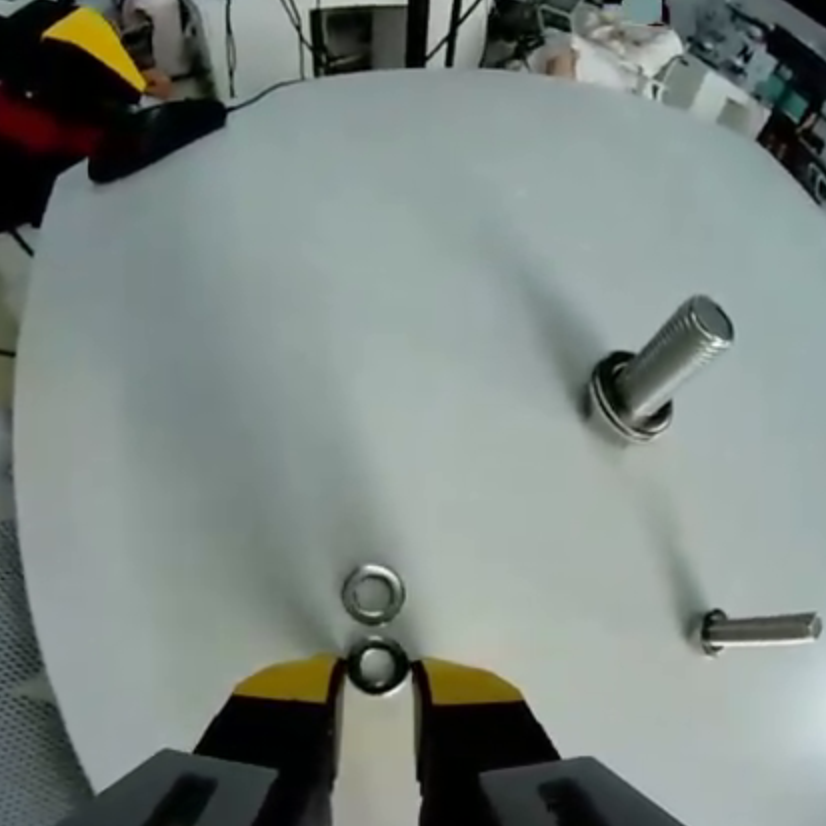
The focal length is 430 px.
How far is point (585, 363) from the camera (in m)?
0.157
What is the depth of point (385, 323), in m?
0.163
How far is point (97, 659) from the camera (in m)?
0.126
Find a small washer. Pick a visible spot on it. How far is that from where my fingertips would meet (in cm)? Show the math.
Where the fingertips would meet: at (371, 672), depth ~ 12.5 cm
Small washer: at (365, 577), depth ~ 13.4 cm
Ahead = object depth - fingertip depth = 13.4 - 12.5 = 0.9 cm
Right of the fingertips ~ -0.2 cm
Down from the fingertips ~ -3.0 cm
Distance = sqrt(ahead**2 + right**2 + down**2) = sqrt(0.9**2 + (-0.2)**2 + (-3.0)**2) = 3.1 cm
